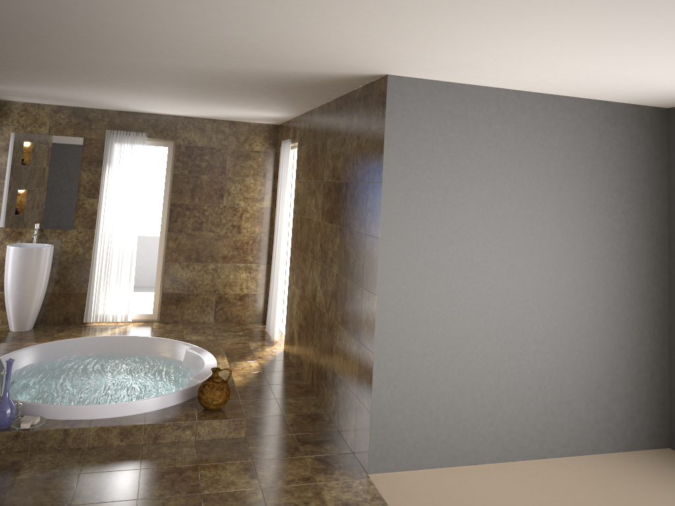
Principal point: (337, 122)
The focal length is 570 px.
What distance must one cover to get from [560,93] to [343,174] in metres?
1.73

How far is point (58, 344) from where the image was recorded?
5133 mm

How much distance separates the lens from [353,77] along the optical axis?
3.95 m

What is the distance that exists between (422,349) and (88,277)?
454 cm

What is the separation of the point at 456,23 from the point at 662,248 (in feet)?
9.62

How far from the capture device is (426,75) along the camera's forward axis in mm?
3737

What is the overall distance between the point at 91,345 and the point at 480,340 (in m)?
3.62

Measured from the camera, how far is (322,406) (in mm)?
4518

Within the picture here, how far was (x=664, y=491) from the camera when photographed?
3511 millimetres

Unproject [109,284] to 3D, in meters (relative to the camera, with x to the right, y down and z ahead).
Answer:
(-2.65, 1.89, 6.63)

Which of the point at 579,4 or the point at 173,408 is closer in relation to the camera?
the point at 579,4

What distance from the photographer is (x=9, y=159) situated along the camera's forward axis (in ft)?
21.3

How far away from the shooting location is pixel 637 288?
4.19m

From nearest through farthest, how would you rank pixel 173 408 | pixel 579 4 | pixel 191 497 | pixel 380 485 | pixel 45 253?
1. pixel 579 4
2. pixel 191 497
3. pixel 380 485
4. pixel 173 408
5. pixel 45 253

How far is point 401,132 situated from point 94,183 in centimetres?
447

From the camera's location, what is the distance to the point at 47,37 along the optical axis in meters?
3.30

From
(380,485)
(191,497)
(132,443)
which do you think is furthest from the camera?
(132,443)

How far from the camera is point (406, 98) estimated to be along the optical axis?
12.5 ft

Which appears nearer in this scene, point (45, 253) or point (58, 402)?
point (58, 402)

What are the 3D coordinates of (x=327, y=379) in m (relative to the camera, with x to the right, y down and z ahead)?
(-0.08, 2.01, 4.45)

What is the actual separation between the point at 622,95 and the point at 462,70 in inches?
53.0

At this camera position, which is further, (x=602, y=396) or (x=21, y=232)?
(x=21, y=232)

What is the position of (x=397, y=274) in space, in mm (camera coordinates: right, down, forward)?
(384, 981, 3668)
